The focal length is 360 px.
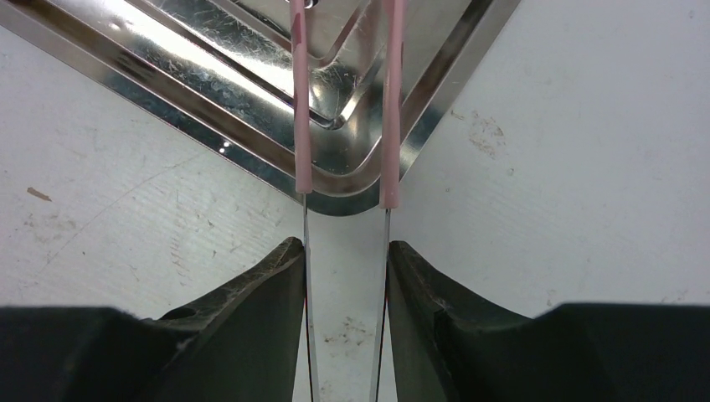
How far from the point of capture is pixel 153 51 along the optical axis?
0.183 m

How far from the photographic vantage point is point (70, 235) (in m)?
0.198

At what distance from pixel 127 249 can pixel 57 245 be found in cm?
3.7

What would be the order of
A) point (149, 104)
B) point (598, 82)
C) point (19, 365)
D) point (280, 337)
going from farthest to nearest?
point (598, 82), point (149, 104), point (280, 337), point (19, 365)

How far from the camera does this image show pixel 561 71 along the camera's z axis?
0.670 ft

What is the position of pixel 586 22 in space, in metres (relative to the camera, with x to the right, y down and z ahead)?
(0.131, -0.099, 0.200)

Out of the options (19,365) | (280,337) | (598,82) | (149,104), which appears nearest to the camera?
(19,365)

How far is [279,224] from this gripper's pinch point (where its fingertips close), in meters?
0.070

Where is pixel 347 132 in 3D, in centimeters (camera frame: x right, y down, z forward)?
(-0.2, -3.7, 20.0)

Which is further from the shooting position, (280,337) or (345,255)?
(345,255)

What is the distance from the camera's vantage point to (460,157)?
209mm

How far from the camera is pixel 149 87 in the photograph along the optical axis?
18.1cm

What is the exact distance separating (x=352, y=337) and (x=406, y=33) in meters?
0.180

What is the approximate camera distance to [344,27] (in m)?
0.189

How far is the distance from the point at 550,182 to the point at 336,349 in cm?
16.6

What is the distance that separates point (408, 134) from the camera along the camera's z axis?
19.5 centimetres

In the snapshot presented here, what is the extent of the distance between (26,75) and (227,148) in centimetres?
10.6

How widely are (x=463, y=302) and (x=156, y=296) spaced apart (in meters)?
0.193

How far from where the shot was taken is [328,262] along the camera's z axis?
8.45 inches

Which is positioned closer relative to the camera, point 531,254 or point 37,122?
point 37,122

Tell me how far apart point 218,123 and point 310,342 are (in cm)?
13.9

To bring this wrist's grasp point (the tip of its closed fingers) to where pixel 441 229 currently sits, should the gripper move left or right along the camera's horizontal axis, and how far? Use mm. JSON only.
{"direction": "right", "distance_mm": 56}

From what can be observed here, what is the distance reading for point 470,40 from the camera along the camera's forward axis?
0.189m

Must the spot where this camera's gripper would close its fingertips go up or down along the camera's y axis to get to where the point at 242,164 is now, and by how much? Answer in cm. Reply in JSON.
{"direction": "up", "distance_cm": 3.7}

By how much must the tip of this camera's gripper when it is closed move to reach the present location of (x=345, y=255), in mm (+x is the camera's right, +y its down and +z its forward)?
(-1, 14, 65)

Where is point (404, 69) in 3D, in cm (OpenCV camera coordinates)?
(2.8, -7.0, 19.6)
